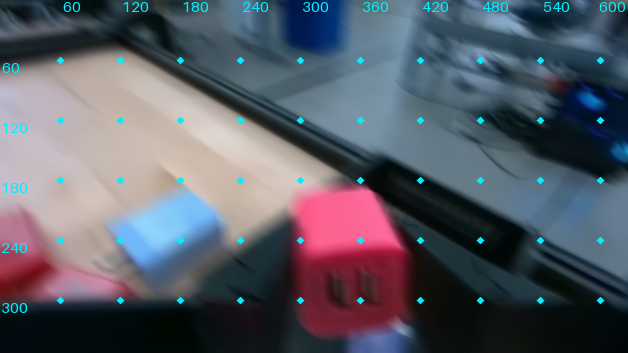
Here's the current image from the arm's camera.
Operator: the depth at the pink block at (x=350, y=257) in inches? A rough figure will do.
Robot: 3 inches from the camera.
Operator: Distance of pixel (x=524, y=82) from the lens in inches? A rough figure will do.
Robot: Around 84 inches.
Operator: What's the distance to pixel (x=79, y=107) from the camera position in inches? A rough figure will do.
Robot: Close to 14 inches.
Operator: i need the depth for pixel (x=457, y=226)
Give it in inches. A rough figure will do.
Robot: I'd say 8 inches.
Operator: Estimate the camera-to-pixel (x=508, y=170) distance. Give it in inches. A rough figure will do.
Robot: Around 70 inches.
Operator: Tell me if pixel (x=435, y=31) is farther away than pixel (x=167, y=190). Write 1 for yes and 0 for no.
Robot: 1
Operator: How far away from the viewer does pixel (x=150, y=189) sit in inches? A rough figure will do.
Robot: Approximately 10 inches.
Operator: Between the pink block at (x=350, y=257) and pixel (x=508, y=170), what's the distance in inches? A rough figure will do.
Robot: Estimated: 79 inches.
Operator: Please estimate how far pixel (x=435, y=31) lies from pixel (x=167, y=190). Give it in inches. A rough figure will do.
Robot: Roughly 91 inches.
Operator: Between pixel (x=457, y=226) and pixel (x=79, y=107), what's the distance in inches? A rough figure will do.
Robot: roughly 16 inches
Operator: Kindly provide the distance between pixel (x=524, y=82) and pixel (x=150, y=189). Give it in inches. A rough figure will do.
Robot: 99 inches or so.
